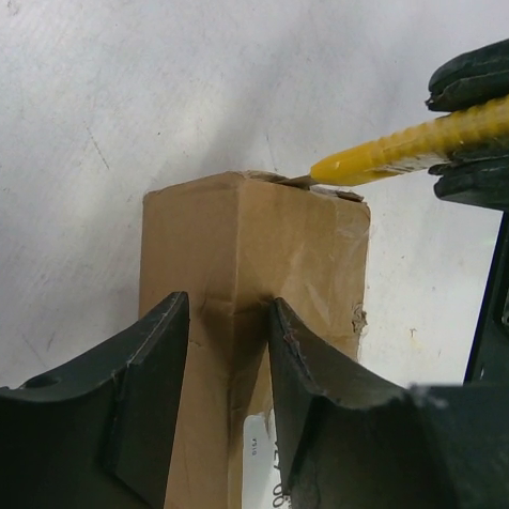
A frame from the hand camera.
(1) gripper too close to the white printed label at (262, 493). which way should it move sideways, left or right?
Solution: Left.
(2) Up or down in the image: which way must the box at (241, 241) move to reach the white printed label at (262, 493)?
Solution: Down.
